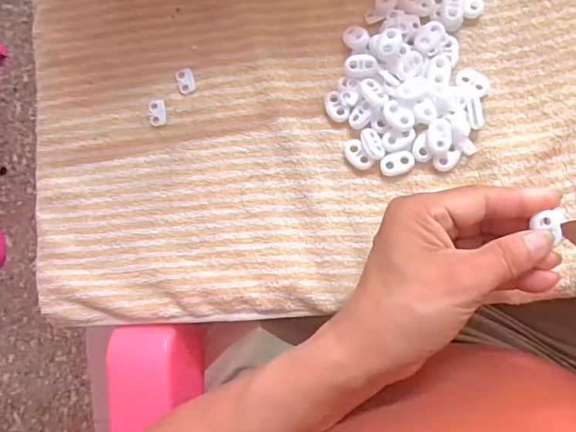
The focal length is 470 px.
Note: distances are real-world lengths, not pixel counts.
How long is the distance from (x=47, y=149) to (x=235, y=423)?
0.249 metres

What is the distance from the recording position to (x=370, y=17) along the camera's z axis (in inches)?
12.91

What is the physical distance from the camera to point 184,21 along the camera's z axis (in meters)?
0.362

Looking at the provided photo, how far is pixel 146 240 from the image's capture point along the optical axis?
0.348 meters

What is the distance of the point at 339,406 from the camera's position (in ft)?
0.849

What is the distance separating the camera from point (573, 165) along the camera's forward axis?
0.300 metres

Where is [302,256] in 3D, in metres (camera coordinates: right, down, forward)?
(0.010, 0.028, 0.324)

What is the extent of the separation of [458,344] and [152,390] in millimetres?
218

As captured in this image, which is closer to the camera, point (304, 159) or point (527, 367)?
point (527, 367)

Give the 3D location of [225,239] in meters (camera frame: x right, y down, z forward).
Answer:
(-0.044, 0.017, 0.335)

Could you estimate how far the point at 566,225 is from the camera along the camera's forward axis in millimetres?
254

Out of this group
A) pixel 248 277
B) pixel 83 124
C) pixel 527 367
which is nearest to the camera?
pixel 527 367

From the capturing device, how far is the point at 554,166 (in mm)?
302

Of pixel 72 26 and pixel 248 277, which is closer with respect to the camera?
pixel 248 277

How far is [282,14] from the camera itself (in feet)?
1.148

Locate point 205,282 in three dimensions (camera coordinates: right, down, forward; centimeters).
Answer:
(-5.7, 4.7, 33.2)

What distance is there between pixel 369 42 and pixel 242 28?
0.097 m

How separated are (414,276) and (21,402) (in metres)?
0.922

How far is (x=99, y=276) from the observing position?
1.154 ft

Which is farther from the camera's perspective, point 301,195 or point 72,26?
point 72,26

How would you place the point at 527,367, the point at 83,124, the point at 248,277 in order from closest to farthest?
the point at 527,367 → the point at 248,277 → the point at 83,124

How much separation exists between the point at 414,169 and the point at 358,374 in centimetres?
14.3

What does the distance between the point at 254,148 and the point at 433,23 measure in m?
0.146
